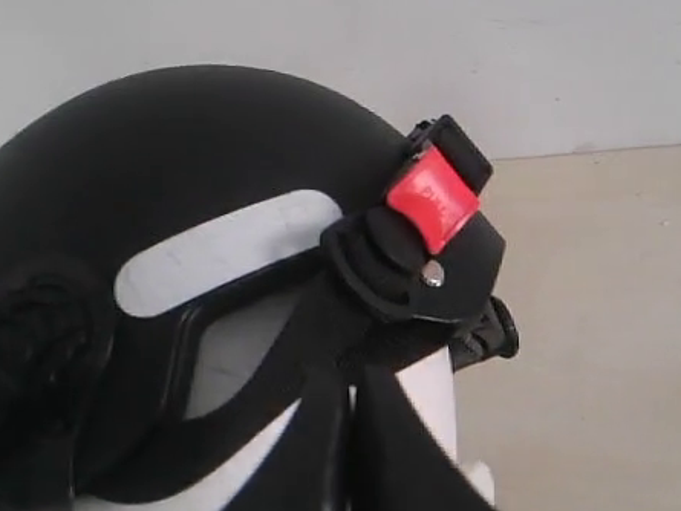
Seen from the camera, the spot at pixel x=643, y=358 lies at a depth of 55.7 cm.
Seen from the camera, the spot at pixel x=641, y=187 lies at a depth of 66.4 cm.
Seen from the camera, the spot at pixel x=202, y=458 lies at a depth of 19.0 cm.
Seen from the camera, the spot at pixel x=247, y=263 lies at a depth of 19.9 cm.
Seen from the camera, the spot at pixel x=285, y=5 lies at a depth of 66.5 cm.
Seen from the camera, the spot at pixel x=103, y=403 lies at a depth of 18.7 cm.
